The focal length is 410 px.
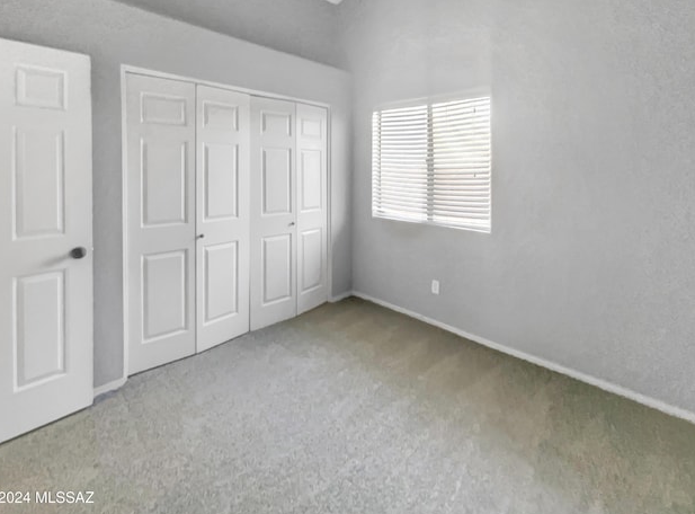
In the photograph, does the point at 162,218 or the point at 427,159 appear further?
the point at 427,159

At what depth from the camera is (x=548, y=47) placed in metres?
2.80

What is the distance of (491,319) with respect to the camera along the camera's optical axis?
3.34m

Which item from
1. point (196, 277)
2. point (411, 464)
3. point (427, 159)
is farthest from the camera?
point (427, 159)

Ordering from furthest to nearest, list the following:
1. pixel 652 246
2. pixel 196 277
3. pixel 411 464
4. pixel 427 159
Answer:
1. pixel 427 159
2. pixel 196 277
3. pixel 652 246
4. pixel 411 464

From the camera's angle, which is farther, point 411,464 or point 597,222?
point 597,222

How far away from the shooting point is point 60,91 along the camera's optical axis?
7.09ft

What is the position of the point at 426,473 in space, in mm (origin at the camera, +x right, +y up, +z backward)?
(371, -1021, -1917)

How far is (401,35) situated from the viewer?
3772 millimetres

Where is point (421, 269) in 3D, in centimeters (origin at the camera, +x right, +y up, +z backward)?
(70, -12, -385)

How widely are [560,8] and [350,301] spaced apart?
306 centimetres

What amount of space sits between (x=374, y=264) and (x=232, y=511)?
9.52 feet

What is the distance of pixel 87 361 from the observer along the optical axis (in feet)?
7.81

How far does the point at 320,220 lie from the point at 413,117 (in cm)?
134

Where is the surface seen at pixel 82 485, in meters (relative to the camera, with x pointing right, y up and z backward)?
(-1.18, -1.02, -1.81)

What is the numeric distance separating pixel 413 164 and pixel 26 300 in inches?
121

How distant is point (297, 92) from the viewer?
12.1ft

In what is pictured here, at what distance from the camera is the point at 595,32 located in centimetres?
258

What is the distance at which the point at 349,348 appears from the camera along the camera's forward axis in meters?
3.28

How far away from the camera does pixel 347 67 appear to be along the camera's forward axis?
429cm

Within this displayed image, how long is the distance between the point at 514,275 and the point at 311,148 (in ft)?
7.20

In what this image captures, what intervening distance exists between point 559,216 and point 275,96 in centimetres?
247

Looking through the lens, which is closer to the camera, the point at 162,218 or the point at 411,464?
the point at 411,464
